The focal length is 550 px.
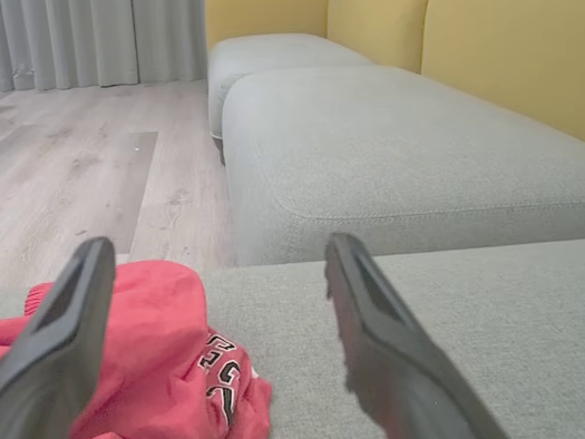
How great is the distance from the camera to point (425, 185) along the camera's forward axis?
0.751 meters

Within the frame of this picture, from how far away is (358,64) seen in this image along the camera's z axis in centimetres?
186.3

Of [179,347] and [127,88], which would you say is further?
[127,88]

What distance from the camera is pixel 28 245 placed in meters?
1.355

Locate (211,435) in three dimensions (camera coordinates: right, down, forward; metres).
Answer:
(-0.039, 0.104, 0.262)

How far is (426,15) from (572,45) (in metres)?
0.704

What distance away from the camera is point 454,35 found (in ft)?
4.949

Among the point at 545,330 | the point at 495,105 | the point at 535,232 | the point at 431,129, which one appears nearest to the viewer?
the point at 545,330

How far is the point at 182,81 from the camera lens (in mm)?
3679

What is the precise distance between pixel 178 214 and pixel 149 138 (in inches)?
34.12

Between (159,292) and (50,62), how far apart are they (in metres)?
3.776

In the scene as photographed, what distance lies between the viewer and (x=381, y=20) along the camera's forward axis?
6.511 ft

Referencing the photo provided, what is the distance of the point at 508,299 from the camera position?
1.419 ft

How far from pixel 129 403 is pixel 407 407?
0.225 metres

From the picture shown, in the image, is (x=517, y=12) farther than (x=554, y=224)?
Yes

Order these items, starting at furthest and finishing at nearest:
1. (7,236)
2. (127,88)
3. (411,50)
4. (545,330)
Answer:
(127,88) → (411,50) → (7,236) → (545,330)

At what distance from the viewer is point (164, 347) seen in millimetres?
275

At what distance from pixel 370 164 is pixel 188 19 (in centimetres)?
320.3

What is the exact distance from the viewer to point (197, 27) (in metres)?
3.643

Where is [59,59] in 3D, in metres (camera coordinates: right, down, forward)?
(-1.594, -1.103, 3.539)

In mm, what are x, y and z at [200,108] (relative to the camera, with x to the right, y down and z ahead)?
(-490, -589, 2840)

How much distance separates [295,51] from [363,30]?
30.7cm

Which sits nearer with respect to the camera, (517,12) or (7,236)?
(517,12)
